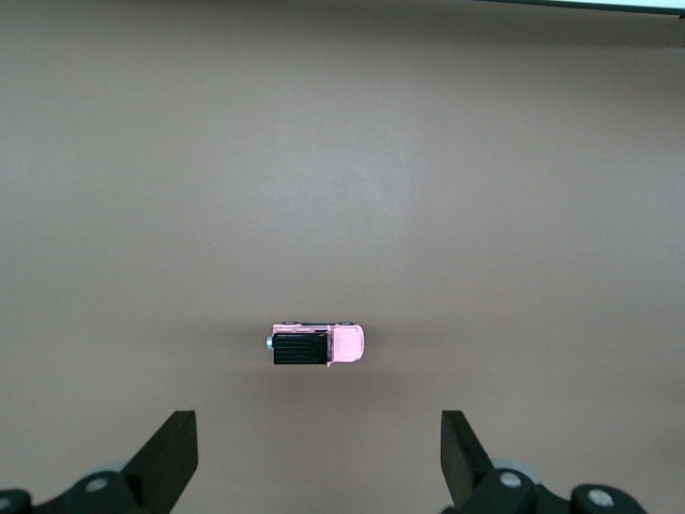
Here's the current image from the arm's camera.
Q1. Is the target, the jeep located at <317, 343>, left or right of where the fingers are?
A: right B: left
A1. B

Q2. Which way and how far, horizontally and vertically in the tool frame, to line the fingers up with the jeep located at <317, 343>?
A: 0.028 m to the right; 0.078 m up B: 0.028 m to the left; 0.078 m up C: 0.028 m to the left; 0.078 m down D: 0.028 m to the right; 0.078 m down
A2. C

